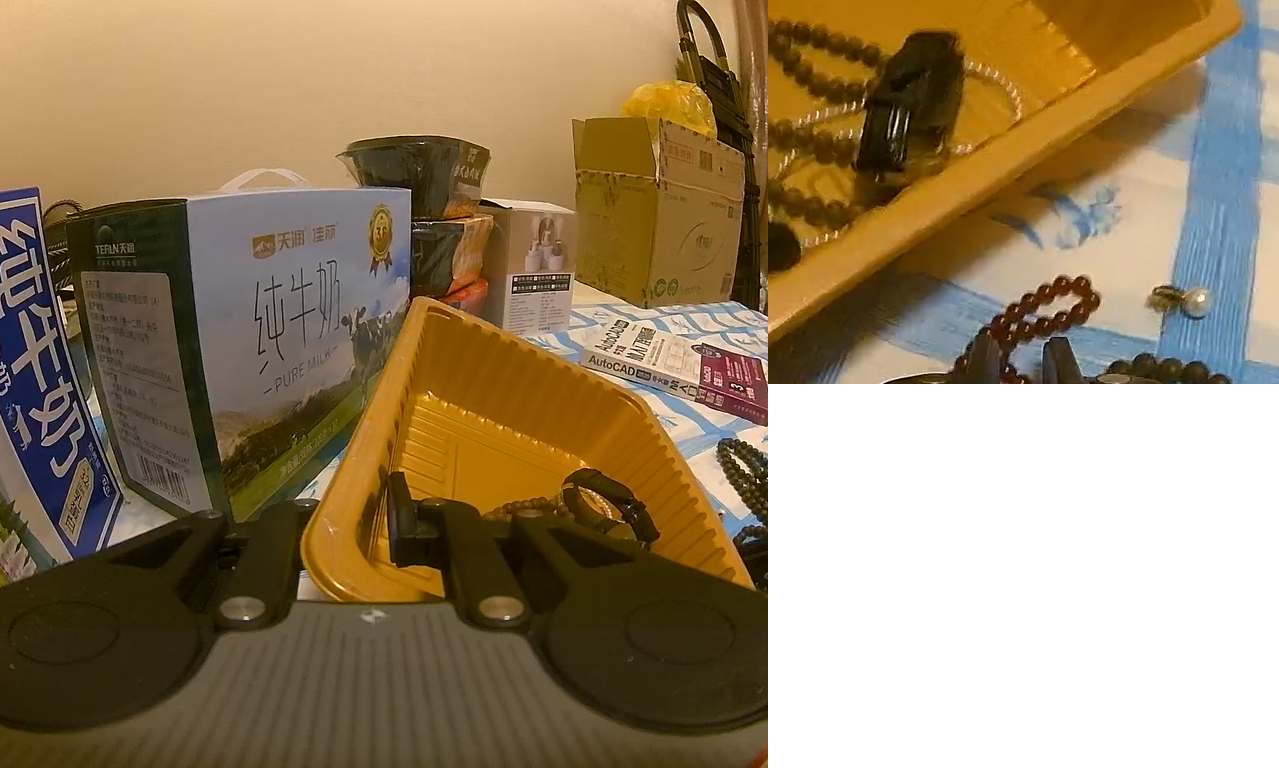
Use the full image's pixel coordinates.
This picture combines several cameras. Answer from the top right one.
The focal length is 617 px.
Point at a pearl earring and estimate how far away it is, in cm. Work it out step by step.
Location: (1190, 300)
Edges: (1148, 299), (1211, 304)
Apparent size = √((1211 - 1148)² + (304 - 299)²) = 63 px
Physical size ≈ 2.0 cm
Depth = focal length · physical size / apparent size = 617 · 2.0 / 63 = 19.6 cm
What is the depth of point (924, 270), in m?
0.198
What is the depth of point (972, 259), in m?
0.202
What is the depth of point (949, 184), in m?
0.161
